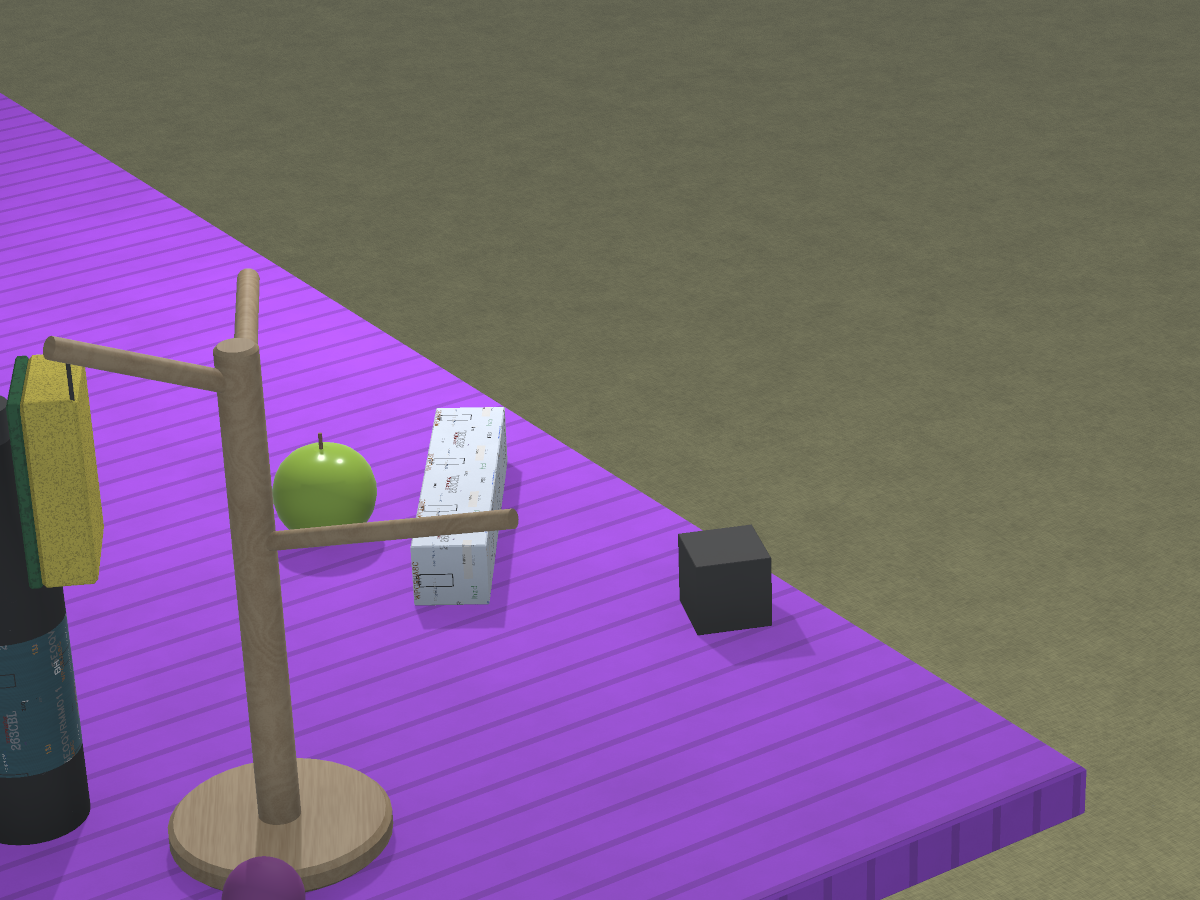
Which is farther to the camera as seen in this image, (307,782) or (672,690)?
(672,690)

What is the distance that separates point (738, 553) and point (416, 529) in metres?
0.34

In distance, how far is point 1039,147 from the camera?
5.09 m

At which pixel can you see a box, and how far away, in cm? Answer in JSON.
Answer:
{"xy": [458, 488], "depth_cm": 173.9}

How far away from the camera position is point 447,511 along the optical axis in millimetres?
1712

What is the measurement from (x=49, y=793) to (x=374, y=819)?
0.17 meters

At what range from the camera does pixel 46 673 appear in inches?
56.63

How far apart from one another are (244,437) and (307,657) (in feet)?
0.99

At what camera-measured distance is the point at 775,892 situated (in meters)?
1.41

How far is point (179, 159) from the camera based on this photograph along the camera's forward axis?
5.18 metres

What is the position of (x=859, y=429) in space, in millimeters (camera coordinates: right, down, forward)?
(363, -29, 4053)

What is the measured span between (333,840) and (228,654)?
0.23 m

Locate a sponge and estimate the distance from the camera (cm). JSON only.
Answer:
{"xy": [55, 473], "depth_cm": 132.3}

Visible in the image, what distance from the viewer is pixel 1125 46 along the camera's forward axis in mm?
5598

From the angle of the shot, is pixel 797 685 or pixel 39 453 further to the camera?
pixel 797 685

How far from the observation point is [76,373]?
1.34 metres

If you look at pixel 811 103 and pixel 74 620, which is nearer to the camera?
pixel 74 620

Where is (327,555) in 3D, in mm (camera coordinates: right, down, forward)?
(-164, 64, 1751)

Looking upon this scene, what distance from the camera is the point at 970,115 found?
17.252 feet
